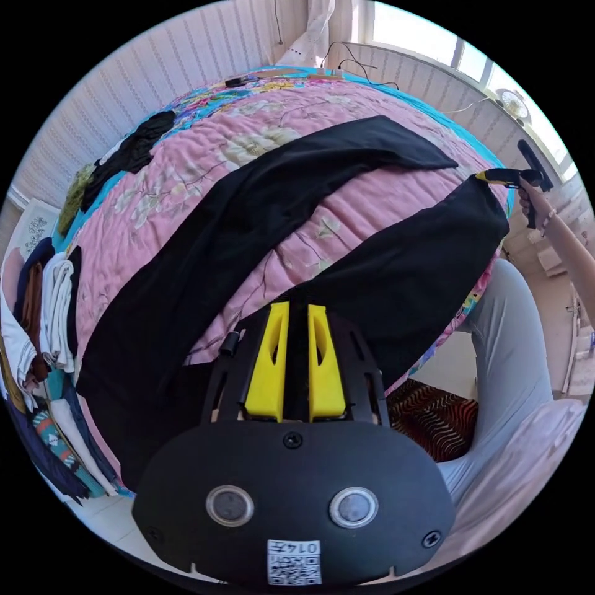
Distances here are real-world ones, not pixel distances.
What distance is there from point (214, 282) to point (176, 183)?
260 mm

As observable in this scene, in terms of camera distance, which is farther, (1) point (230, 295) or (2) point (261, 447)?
(1) point (230, 295)

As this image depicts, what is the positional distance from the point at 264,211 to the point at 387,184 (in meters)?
0.189

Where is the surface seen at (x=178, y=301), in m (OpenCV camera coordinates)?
(-0.149, -0.003, 0.184)

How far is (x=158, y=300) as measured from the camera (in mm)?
184

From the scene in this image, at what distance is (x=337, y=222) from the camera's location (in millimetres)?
204

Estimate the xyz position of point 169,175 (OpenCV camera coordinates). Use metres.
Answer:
(-0.277, -0.270, 0.245)

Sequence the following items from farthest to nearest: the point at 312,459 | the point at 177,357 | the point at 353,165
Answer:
the point at 353,165, the point at 177,357, the point at 312,459

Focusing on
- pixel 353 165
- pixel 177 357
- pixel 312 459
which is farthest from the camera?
pixel 353 165

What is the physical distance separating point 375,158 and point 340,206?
0.121 m

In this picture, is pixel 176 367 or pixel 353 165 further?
pixel 353 165

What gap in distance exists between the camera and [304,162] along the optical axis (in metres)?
0.206

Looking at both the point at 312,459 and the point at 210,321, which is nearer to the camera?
the point at 312,459

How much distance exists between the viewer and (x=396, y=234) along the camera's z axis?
19.5 cm

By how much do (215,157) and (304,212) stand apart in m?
0.248

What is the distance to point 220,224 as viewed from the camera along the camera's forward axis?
205 millimetres

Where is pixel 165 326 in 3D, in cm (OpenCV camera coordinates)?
(-16.8, 2.9, 17.8)

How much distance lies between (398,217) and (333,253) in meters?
0.112

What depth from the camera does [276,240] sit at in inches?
7.82

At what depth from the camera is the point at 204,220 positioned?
7.95 inches

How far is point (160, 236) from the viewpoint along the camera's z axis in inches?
8.44

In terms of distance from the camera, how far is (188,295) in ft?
0.613

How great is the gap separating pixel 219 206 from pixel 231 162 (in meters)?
0.137
